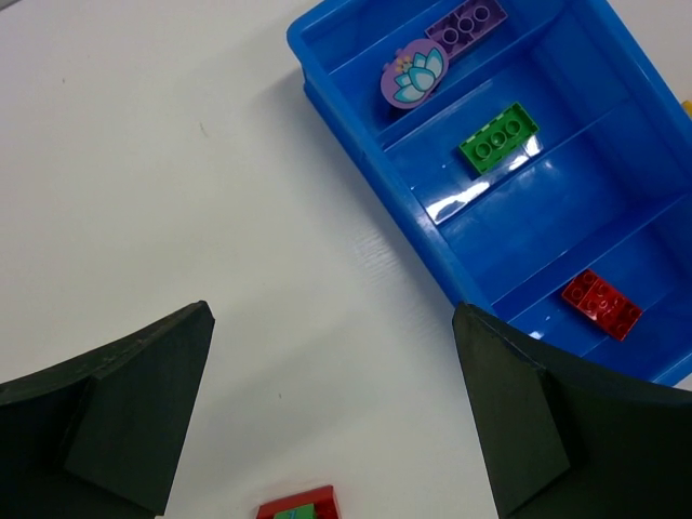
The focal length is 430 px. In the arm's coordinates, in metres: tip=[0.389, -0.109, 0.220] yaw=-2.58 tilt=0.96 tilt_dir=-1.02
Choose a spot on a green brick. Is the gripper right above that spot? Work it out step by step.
Green brick: at (513, 127)
Spot straight below the gripper: (340, 304)
Error right in the image ≈ 0.148 m
Error up in the image ≈ 0.148 m
Image right, in the arm's axes = (cos(yaw), sin(yaw)) = (cos(-2.58), sin(-2.58)) = (-0.846, -0.533)
Image up, in the arm's axes = (-sin(yaw), cos(yaw)) = (0.533, -0.846)
Move = error right × image right + error up × image up = 0.148 × (-0.846, -0.533) + 0.148 × (0.533, -0.846) = (-0.046, -0.204) m
New position = tip + move = (0.389, -0.109) + (-0.046, -0.204) = (0.343, -0.313) m
Length of the move = √((-0.046)² + (-0.204)²) = 0.209 m
Lined up (within 0.02 m)? 0.209 ≥ 0.02, so no
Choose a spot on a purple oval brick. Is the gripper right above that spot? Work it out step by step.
Purple oval brick: at (414, 75)
Spot straight below the gripper: (340, 304)
Error right in the image ≈ 0.061 m
Error up in the image ≈ 0.180 m
Image right, in the arm's axes = (cos(yaw), sin(yaw)) = (cos(-2.58), sin(-2.58)) = (-0.846, -0.533)
Image up, in the arm's axes = (-sin(yaw), cos(yaw)) = (0.533, -0.846)
Move = error right × image right + error up × image up = 0.061 × (-0.846, -0.533) + 0.180 × (0.533, -0.846) = (0.044, -0.185) m
New position = tip + move = (0.389, -0.109) + (0.044, -0.185) = (0.433, -0.294) m
Length of the move = √(0.044² + (-0.185)²) = 0.190 m
Lined up (within 0.02 m)? 0.190 ≥ 0.02, so no
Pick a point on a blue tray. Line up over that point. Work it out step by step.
Blue tray: at (591, 195)
Spot straight below the gripper: (340, 304)
Error right in the image ≈ 0.219 m
Error up in the image ≈ 0.091 m
Image right, in the arm's axes = (cos(yaw), sin(yaw)) = (cos(-2.58), sin(-2.58)) = (-0.846, -0.533)
Image up, in the arm's axes = (-sin(yaw), cos(yaw)) = (0.533, -0.846)
Move = error right × image right + error up × image up = 0.219 × (-0.846, -0.533) + 0.091 × (0.533, -0.846) = (-0.137, -0.194) m
New position = tip + move = (0.389, -0.109) + (-0.137, -0.194) = (0.252, -0.303) m
Length of the move = √((-0.137)² + (-0.194)²) = 0.237 m
Already lined up (within 0.02 m)? 0.237 ≥ 0.02, so no
